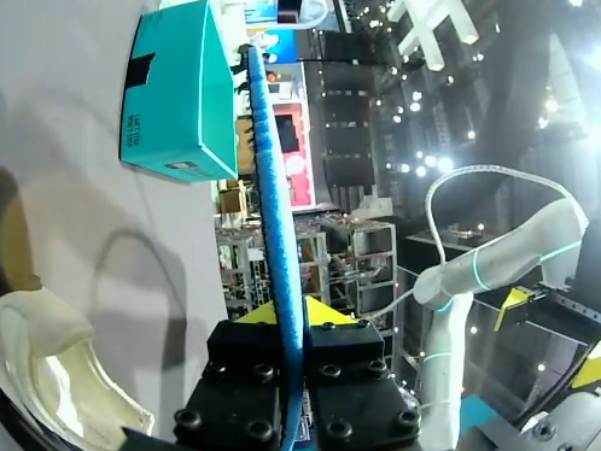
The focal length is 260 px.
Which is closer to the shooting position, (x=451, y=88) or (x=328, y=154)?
(x=451, y=88)

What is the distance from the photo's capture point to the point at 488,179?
4048 mm

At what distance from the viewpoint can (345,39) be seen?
5.826 metres

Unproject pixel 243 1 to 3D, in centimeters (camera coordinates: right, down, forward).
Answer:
(-130.5, -479.2, 383.6)

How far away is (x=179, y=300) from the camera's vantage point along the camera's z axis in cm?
51.6

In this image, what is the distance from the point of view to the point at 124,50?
271 mm

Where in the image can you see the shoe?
[52,363]

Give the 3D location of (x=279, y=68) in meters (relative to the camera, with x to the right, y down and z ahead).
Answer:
(-0.584, -4.102, 5.772)

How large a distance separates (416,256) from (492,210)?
2.245 m

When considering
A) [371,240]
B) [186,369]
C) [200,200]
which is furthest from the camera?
[371,240]

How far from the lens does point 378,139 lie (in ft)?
20.630

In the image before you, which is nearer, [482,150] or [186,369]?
[186,369]

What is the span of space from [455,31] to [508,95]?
80.29 inches

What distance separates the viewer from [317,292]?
2550 mm

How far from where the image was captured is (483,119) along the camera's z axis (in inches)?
149.20

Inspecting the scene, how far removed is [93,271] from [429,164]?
6.416 metres

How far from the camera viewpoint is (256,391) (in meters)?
0.069

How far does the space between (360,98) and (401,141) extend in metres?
1.611

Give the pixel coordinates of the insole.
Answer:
(270, 218)
